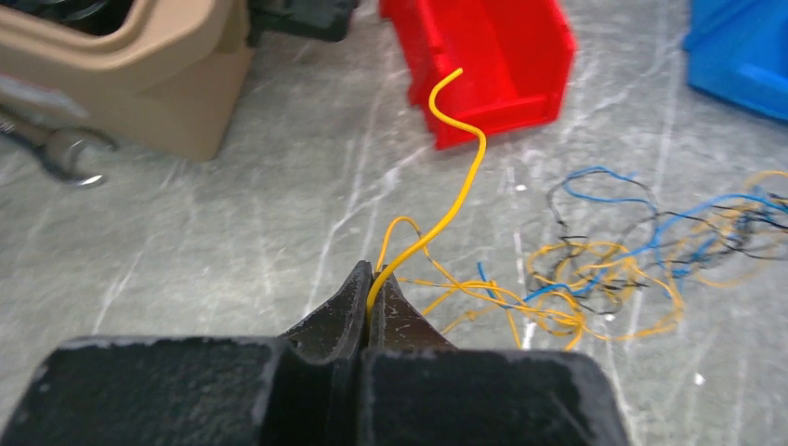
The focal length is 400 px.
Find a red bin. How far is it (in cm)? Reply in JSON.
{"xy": [505, 39], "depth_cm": 37.6}
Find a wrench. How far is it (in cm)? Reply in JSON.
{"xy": [56, 146], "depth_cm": 28.8}
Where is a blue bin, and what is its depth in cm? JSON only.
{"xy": [737, 39], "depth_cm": 37.6}
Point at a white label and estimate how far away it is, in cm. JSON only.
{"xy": [45, 97], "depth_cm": 23.6}
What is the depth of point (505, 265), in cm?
35.0
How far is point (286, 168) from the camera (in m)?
0.325
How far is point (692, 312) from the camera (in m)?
0.382
